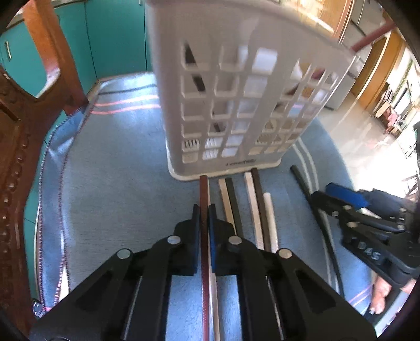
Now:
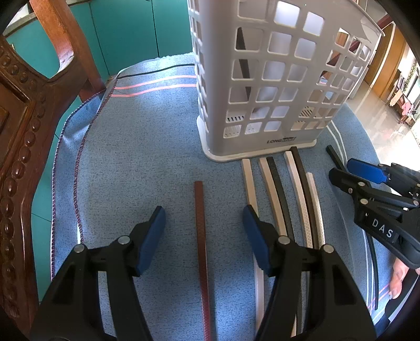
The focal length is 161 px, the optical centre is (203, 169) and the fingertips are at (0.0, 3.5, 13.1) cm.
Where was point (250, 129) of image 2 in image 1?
[206, 155]
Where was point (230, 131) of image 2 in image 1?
[188, 157]
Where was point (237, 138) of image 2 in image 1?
[196, 162]
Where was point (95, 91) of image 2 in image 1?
[78, 106]
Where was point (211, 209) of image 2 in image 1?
[170, 222]
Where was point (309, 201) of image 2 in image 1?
[264, 219]
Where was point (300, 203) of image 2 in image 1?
[254, 220]
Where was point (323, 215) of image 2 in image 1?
[279, 232]
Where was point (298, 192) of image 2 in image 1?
[254, 211]
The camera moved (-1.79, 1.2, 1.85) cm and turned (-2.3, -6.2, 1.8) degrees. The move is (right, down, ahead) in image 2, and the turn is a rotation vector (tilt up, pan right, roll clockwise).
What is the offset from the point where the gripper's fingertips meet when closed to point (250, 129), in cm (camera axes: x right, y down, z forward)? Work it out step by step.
Same point in image 1: (206, 155)
Lens distortion: small
Without the rotation = (206, 155) rotated by (2.3, 6.2, -1.8) degrees = (223, 148)
Shift in x = 223 - 250 = -27 px
Pixels from centre = 223 - 203 = 20 px
Depth = (focal length · move right - pixels from centre · move ahead) / shift = (161 · (-1.79) - 20 · 1.85) / (-27) = (-288.19 - 37) / (-27) = -325.19 / (-27) = 12.0 cm
Right of the camera ≈ 3.7 cm
Down from the camera ≈ -3.1 cm
Offset = (right, down, depth) - fingertips = (3.7, -3.1, 12.0) - (0.0, 3.5, 13.1) = (3.7, -6.6, -1.1) cm
Between the fingers? no
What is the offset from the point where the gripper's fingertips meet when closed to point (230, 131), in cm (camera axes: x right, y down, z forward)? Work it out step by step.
Same point in image 1: (188, 157)
Lens distortion: small
Without the rotation = (188, 157) rotated by (2.3, 6.2, -1.8) degrees = (205, 151)
Shift in x = 205 - 230 = -25 px
Pixels from centre = 205 - 203 = 2 px
Depth = (focal length · move right - pixels from centre · move ahead) / shift = (161 · (-1.79) - 2 · 1.85) / (-25) = (-288.19 - 3.7) / (-25) = -291.89 / (-25) = 11.7 cm
Right of the camera = (x - centre x) · depth / focal length = (230 - 203) · 11.7 / 161 = 2.0 cm
Down from the camera = (y - centre y) · depth / focal length = (131 - 169) · 11.7 / 161 = -2.8 cm
Offset = (right, down, depth) - fingertips = (2.0, -2.8, 11.7) - (0.0, 3.5, 13.1) = (2.0, -6.3, -1.4) cm
Between the fingers? no
